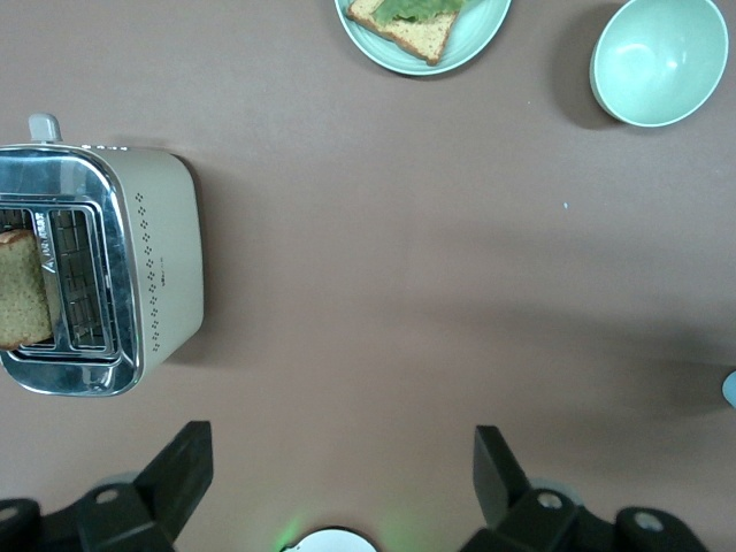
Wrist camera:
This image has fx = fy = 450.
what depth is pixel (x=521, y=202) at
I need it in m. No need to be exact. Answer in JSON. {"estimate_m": 0.56}
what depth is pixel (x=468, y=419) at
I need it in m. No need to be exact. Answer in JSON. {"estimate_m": 0.64}
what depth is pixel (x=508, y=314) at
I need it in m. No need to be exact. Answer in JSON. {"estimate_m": 0.60}
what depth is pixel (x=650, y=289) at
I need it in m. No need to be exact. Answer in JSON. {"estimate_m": 0.58}
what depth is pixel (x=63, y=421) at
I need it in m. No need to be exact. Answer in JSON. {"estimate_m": 0.67}
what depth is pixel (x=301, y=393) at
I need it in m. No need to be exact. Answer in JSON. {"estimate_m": 0.64}
